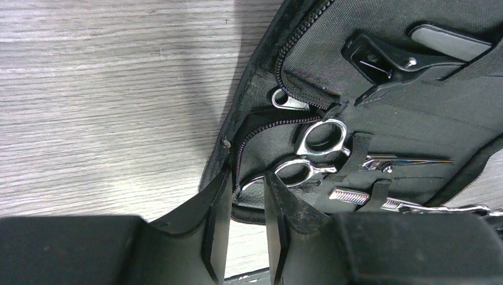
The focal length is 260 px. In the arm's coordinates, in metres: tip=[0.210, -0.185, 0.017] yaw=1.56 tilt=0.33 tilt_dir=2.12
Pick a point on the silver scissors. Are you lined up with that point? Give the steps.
Silver scissors: pixel (290, 161)
Going straight down, the gripper lands at: (245, 174)
Gap right in the picture ≈ 0.026 m
Gap up in the picture ≈ 0.006 m
Picture right, in the arm's axes = (cos(yaw), sin(yaw)) = (cos(1.56), sin(1.56)) = (0.011, 1.000)
Picture up, in the arm's axes = (-sin(yaw), cos(yaw)) = (-1.000, 0.011)
Move = gap right · picture right + gap up · picture up = 0.026 · (0.011, 1.000) + 0.006 · (-1.000, 0.011) = (-0.006, 0.026) m
Goal = tip + move = (0.210, -0.185) + (-0.006, 0.026) = (0.204, -0.159) m
Distance to move = √((-0.006)² + 0.026²) = 0.027 m
Lined up (within 0.02 m)? 0.027 ≥ 0.02, so no
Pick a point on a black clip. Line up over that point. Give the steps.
Black clip: pixel (392, 67)
Going straight down, the gripper lands at: (245, 174)
Gap right in the picture ≈ 0.070 m
Gap up in the picture ≈ 0.060 m
Picture right, in the arm's axes = (cos(yaw), sin(yaw)) = (cos(1.56), sin(1.56)) = (0.011, 1.000)
Picture up, in the arm's axes = (-sin(yaw), cos(yaw)) = (-1.000, 0.011)
Move = gap right · picture right + gap up · picture up = 0.070 · (0.011, 1.000) + 0.060 · (-1.000, 0.011) = (-0.059, 0.071) m
Goal = tip + move = (0.210, -0.185) + (-0.059, 0.071) = (0.151, -0.114) m
Distance to move = √((-0.059)² + 0.071²) = 0.092 m
Already lined up (within 0.02 m)? 0.092 ≥ 0.02, so no
